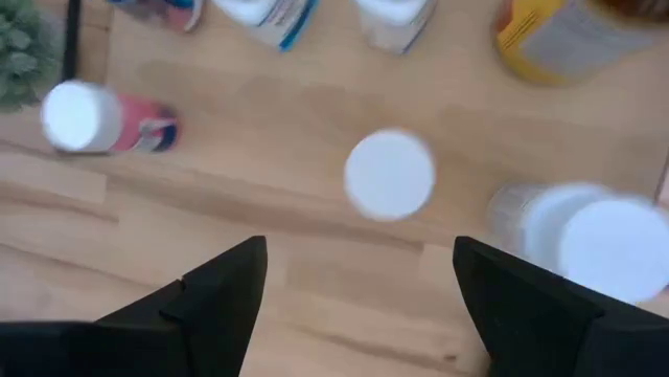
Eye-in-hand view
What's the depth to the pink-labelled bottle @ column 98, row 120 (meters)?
0.189 meters
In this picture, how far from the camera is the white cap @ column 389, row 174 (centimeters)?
17.2 centimeters
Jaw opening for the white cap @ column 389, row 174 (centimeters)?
4.5 centimeters
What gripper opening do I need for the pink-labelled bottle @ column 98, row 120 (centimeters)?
3.6 centimeters
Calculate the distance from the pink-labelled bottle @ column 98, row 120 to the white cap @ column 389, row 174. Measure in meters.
0.164 meters
